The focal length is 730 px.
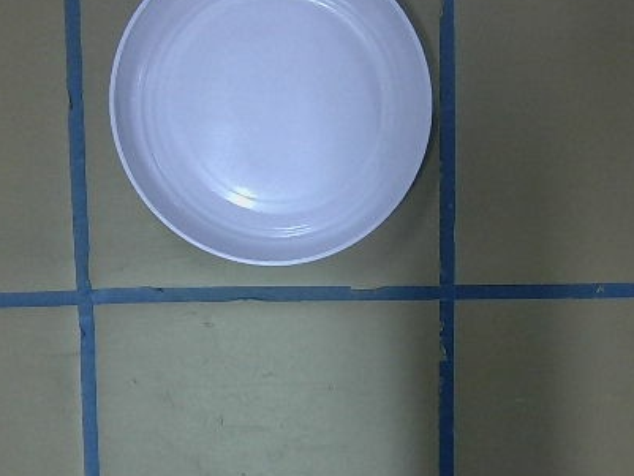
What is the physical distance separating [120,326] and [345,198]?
0.575ft

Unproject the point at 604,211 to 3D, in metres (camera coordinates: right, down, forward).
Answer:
(0.192, -0.018, 0.479)

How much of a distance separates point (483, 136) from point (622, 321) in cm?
15.7

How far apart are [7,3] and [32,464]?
1.014 feet

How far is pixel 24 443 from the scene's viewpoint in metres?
0.516

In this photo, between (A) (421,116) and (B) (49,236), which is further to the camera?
(B) (49,236)

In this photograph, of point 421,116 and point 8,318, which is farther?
point 8,318

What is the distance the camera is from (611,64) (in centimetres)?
47.1

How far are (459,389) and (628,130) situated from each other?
0.207 m

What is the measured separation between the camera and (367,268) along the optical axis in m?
0.492

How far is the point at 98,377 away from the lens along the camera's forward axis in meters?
0.509

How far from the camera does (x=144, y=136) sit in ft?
1.579

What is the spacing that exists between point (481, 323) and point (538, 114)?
0.144 metres

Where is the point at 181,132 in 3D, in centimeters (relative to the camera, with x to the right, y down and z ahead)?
(-8.8, -6.9, 48.6)

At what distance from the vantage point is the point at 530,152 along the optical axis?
47.9cm

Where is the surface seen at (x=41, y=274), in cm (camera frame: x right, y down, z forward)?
(-18.4, 2.5, 50.7)

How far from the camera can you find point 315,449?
1.653ft

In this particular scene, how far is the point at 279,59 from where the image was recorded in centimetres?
48.0

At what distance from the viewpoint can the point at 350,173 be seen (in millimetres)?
482

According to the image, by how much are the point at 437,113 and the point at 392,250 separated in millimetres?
96
